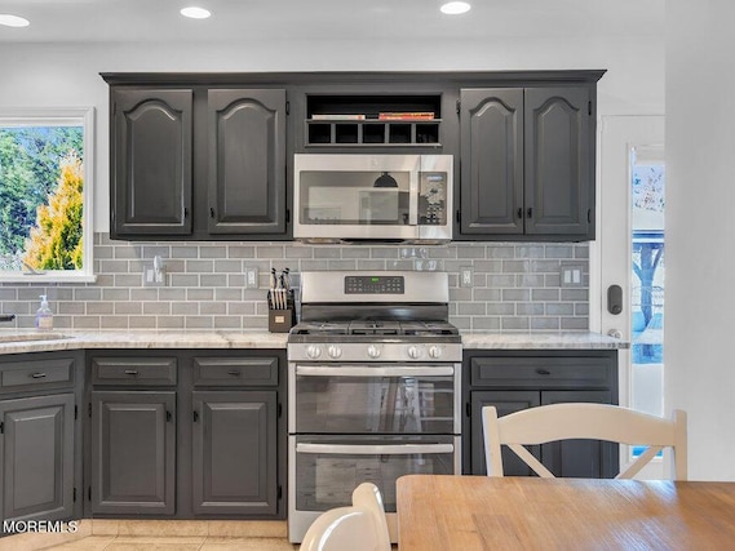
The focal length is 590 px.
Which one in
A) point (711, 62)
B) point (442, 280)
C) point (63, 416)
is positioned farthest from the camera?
point (442, 280)

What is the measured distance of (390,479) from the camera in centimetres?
271

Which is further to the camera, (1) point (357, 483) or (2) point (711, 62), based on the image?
(1) point (357, 483)

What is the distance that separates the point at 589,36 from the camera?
10.8ft

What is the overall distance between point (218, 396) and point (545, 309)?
181cm

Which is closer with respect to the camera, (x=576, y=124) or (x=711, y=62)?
(x=711, y=62)

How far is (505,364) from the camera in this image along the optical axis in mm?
2786

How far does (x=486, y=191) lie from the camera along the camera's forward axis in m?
3.02

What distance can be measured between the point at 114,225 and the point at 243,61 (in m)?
1.16

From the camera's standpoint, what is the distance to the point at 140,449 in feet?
9.06

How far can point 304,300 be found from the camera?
126 inches

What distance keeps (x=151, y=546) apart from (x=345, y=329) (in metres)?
1.35

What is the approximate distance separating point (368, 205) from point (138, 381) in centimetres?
138

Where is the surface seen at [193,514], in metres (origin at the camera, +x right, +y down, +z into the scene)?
(-0.82, 1.12, 2.77)

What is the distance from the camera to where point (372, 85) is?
3.04 m

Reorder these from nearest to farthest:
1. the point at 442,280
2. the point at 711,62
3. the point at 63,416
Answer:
the point at 711,62, the point at 63,416, the point at 442,280

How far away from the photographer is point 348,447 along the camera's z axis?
8.87 ft

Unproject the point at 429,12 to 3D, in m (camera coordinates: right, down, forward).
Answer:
(0.31, -1.31, 2.96)

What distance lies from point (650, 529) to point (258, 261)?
2681mm

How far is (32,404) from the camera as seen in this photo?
8.59 feet

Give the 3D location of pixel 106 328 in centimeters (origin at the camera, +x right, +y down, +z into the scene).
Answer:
(-147, 30, 334)

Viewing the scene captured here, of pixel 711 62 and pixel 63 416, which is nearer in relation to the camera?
pixel 711 62

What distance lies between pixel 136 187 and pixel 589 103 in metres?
2.34
